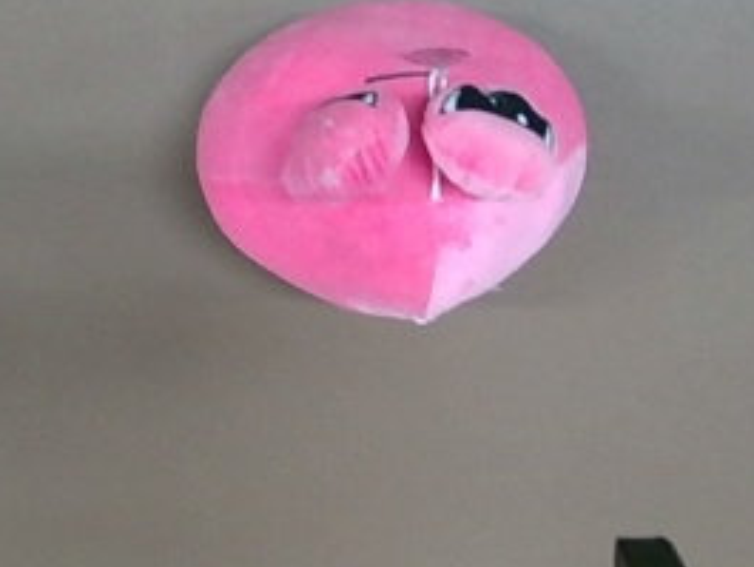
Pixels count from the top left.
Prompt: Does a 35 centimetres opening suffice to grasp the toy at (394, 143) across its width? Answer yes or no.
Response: Yes

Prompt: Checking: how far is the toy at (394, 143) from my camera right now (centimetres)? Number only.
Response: 44.2

